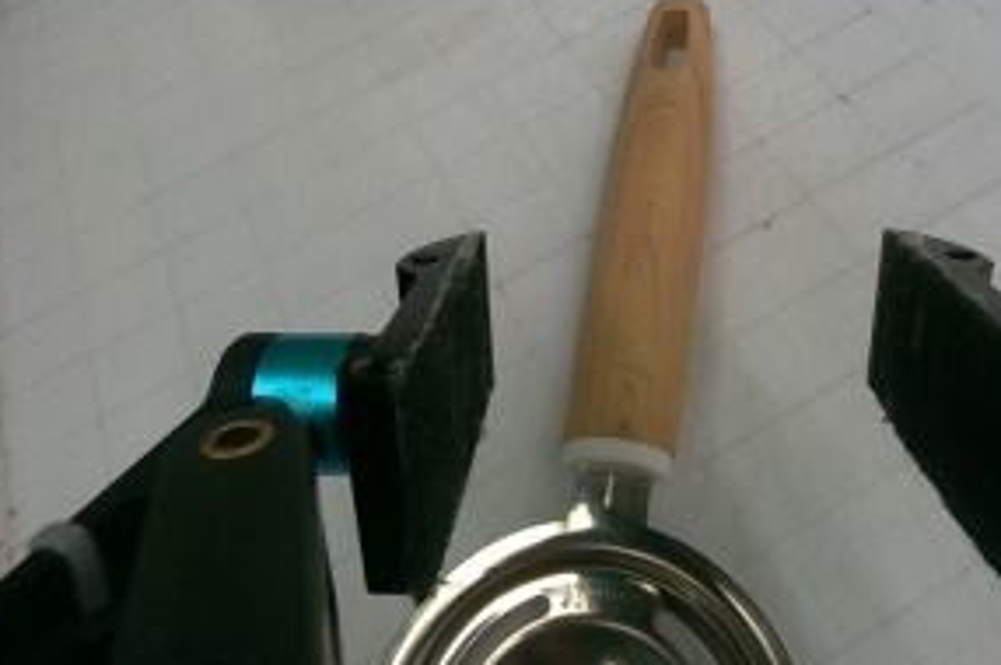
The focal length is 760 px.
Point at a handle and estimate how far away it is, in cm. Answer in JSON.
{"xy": [659, 211], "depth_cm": 15.6}
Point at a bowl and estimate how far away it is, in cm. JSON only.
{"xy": [589, 631], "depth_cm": 11.3}
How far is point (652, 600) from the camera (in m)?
0.11
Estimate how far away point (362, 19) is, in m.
0.23
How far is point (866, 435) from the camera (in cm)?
14.5
